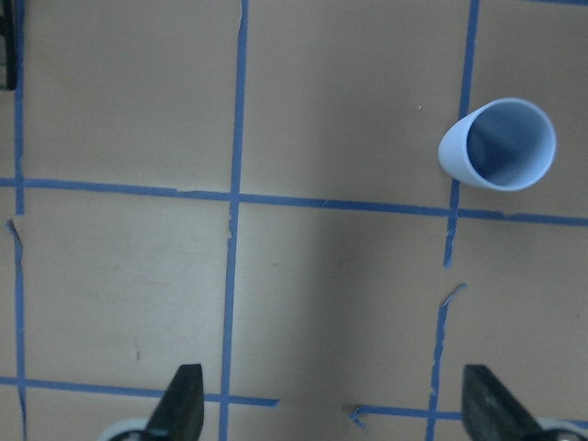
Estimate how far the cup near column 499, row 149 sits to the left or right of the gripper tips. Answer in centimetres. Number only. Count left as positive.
-19.3
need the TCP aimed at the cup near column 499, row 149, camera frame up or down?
up
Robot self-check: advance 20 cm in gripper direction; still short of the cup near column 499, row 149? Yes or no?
Yes
